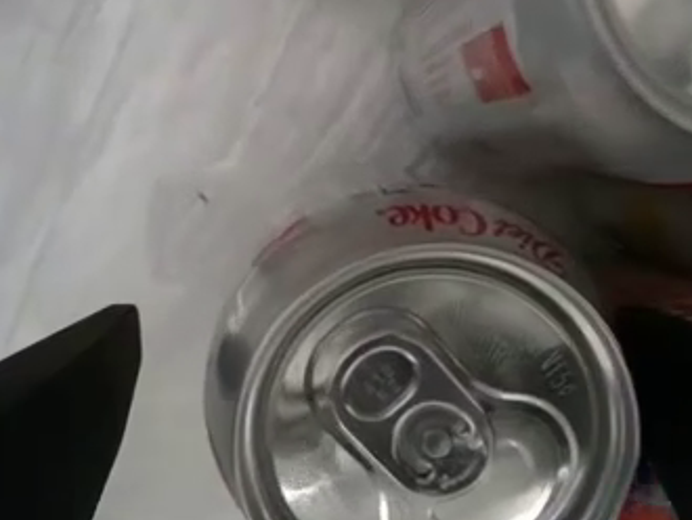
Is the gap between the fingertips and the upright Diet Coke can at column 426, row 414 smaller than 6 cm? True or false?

True

